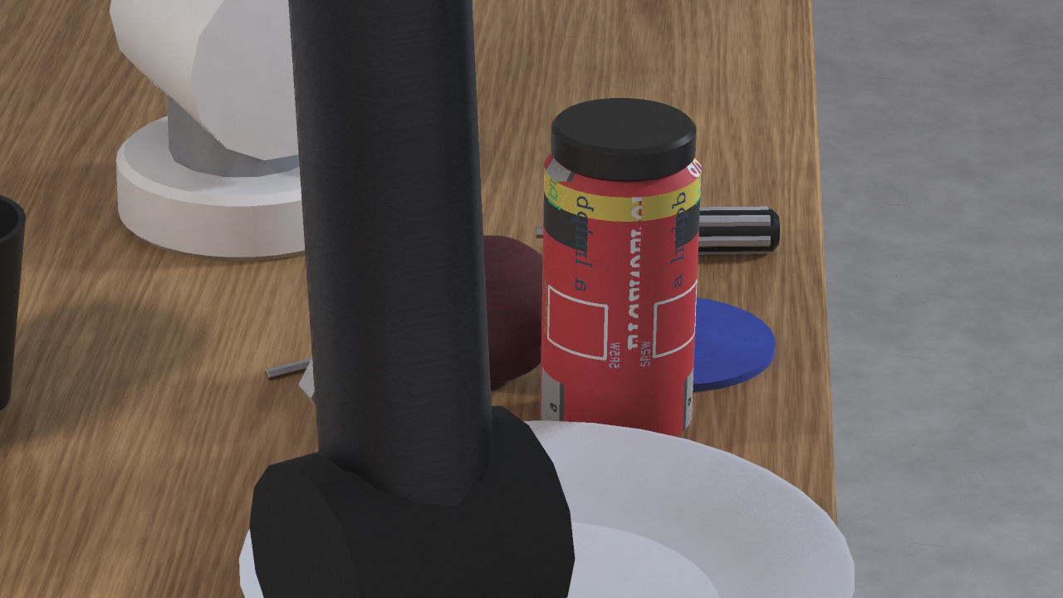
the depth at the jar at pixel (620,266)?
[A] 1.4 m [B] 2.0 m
A
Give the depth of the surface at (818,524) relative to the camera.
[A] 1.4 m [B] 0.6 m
A
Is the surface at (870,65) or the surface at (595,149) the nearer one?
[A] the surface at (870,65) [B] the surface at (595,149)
B
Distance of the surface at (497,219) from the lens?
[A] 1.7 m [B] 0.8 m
A
